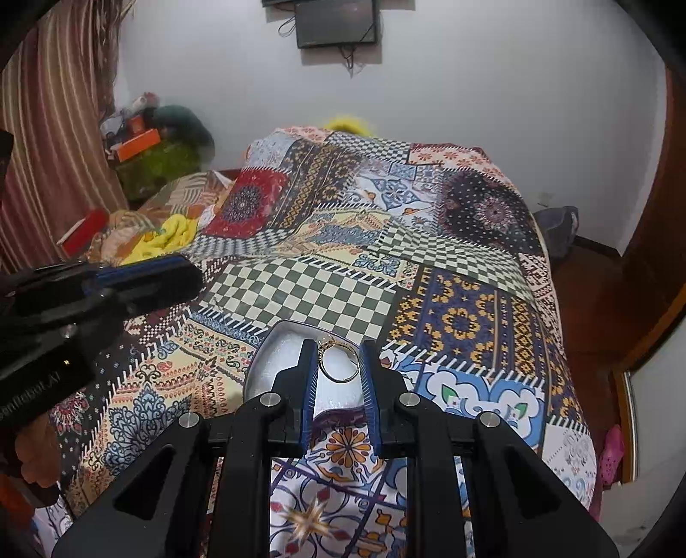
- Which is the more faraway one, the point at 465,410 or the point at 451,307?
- the point at 451,307
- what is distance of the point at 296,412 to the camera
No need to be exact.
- 3 inches
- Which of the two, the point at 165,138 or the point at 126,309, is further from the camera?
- the point at 165,138
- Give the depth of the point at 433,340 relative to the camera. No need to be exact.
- 9 inches
